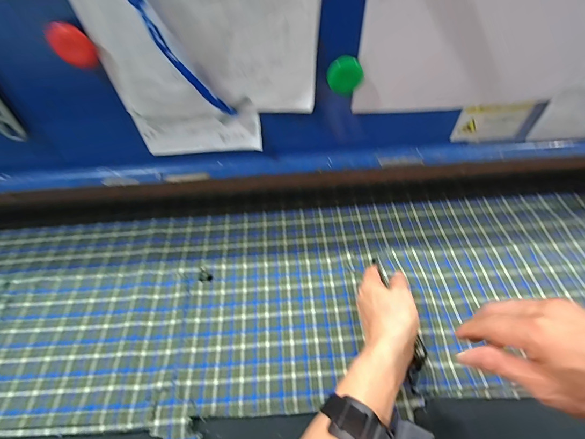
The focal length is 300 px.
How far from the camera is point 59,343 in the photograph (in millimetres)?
409

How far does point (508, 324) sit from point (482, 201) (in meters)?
0.337

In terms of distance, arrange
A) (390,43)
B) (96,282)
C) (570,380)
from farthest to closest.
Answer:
(96,282) → (390,43) → (570,380)

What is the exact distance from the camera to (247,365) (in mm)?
381

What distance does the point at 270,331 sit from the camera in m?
0.405

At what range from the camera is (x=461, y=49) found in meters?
0.328

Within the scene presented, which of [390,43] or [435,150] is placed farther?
[435,150]

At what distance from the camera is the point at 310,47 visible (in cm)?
31.6

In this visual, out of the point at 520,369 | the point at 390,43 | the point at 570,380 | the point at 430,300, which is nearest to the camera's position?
the point at 570,380

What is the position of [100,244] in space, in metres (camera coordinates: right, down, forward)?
(-0.322, 0.042, 0.504)

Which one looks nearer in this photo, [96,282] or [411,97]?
[411,97]

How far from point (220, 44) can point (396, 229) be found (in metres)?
0.364

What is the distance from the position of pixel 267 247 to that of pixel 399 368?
0.254 meters

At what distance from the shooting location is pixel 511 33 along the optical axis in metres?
0.318

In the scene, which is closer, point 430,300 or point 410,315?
point 410,315

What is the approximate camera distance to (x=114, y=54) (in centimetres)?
31.2

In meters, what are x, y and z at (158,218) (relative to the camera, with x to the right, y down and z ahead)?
(-0.234, -0.002, 0.525)

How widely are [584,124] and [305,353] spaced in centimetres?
47.3

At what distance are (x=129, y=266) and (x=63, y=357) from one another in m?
0.139

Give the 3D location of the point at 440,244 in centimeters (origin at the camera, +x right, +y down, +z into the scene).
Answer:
(23.3, 3.9, 47.4)

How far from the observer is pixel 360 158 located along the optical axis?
43.0 centimetres

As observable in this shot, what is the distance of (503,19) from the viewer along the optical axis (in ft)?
1.007

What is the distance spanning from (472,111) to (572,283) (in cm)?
28.2
